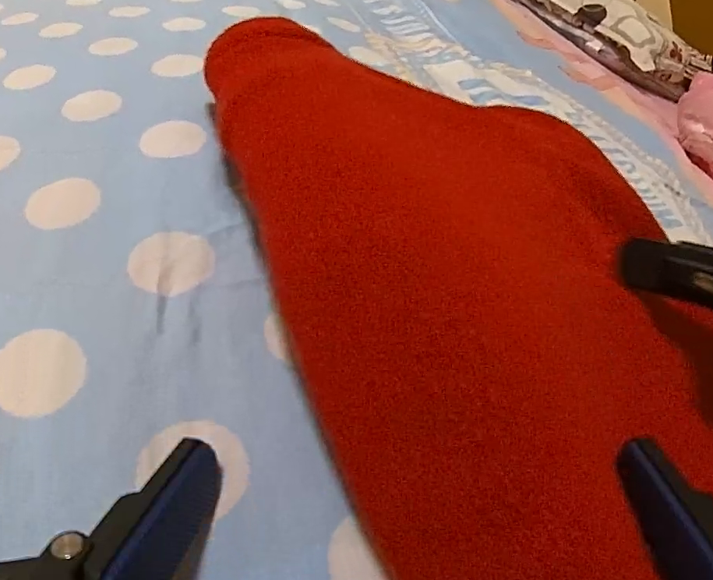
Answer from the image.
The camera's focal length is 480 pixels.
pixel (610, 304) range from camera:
5.5 in
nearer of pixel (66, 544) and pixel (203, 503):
pixel (66, 544)
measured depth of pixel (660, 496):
3.1 in
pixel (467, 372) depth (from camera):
4.2 in
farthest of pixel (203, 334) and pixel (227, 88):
pixel (227, 88)
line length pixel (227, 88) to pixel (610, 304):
6.4 in
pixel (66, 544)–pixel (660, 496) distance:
4.7 in
